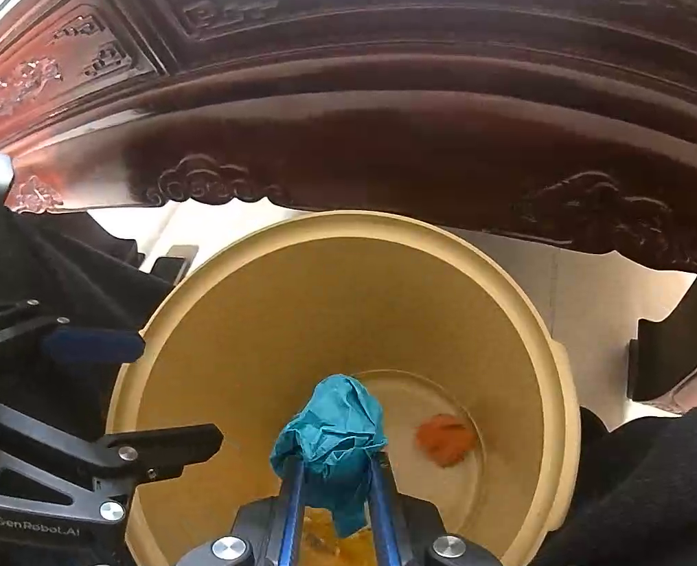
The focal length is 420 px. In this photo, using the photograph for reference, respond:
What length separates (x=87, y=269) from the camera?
0.312 m

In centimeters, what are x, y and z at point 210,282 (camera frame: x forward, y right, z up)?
(29.3, -9.9, 0.2)

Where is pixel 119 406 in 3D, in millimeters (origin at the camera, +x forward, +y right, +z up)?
(249, -157, -79)

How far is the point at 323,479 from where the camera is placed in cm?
11.0

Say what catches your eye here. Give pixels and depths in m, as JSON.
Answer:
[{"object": "crumpled blue paper wad", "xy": [334, 441], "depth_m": 0.113}]

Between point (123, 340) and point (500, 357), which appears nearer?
point (123, 340)

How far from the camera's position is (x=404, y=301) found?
1.087 feet

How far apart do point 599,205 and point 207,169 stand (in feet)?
0.871

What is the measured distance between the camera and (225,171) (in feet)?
0.972

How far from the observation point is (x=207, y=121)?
269mm

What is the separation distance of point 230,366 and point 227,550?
0.292 meters

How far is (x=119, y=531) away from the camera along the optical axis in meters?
0.090

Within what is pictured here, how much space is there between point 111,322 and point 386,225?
0.222m

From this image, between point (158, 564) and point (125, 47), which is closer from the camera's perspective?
point (158, 564)

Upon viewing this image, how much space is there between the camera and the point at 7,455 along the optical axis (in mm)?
87

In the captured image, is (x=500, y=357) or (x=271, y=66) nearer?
(x=271, y=66)

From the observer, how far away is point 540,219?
9.05 inches

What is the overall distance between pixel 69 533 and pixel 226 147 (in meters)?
0.257
